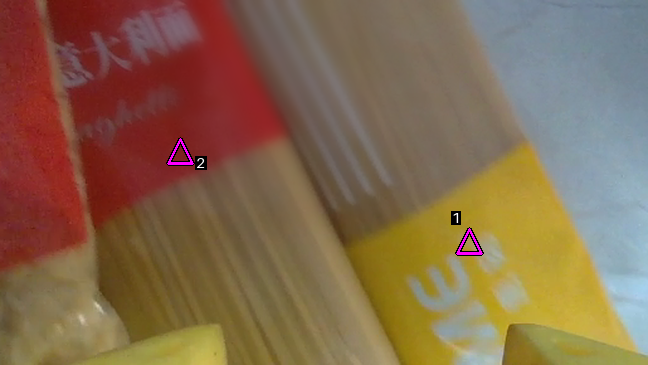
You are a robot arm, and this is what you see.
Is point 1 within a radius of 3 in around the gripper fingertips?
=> yes
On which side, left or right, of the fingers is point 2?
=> left
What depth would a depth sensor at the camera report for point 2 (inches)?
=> about 4.6 in
